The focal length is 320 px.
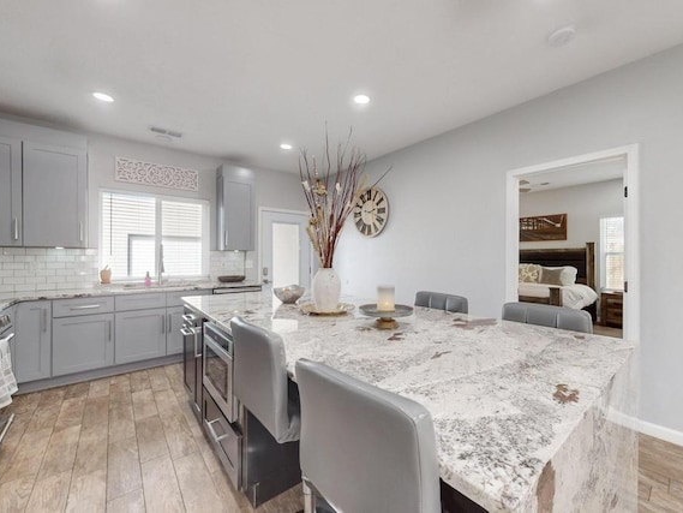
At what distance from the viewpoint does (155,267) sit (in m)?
4.14

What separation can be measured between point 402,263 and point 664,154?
2547mm

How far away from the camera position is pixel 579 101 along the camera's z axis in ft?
7.98

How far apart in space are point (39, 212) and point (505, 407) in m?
4.16

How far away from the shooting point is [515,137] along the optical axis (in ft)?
9.30

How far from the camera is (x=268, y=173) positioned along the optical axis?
5.04 metres

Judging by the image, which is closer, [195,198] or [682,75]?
[682,75]

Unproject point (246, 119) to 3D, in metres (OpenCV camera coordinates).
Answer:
(-0.95, -1.39, 3.25)

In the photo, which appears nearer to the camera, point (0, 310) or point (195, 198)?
point (0, 310)

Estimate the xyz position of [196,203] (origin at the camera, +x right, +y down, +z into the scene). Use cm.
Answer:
(-197, -72, 441)

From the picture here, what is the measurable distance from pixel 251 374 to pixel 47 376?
9.92 feet

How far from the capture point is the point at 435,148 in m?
3.59

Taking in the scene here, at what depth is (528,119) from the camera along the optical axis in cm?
274

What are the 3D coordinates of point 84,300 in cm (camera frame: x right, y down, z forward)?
(-251, 44, 323)

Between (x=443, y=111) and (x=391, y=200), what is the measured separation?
140 centimetres

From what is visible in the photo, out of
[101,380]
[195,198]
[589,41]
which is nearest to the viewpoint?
[589,41]

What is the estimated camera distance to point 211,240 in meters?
4.54

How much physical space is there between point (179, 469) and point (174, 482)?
11 centimetres

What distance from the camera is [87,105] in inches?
118

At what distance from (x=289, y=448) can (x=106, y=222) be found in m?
3.59

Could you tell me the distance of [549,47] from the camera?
202 cm

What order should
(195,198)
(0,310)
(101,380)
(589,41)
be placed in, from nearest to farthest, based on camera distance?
(589,41) < (0,310) < (101,380) < (195,198)

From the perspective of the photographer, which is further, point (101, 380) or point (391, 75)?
point (101, 380)
